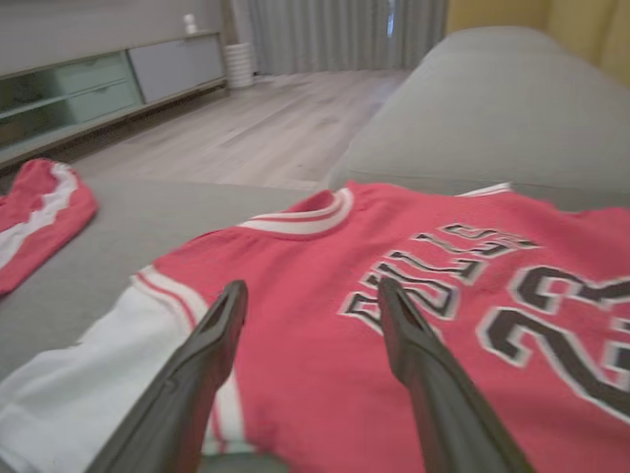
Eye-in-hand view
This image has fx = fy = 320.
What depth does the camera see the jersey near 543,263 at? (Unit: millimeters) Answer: About 209 mm.
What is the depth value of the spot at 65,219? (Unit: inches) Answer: Around 12.8 in.
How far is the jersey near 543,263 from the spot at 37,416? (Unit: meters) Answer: Around 0.308 m.
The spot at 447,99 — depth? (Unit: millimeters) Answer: I'd say 662 mm.
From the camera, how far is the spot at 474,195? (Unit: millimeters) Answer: 331 mm from the camera.
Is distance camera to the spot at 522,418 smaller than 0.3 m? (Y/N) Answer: Y
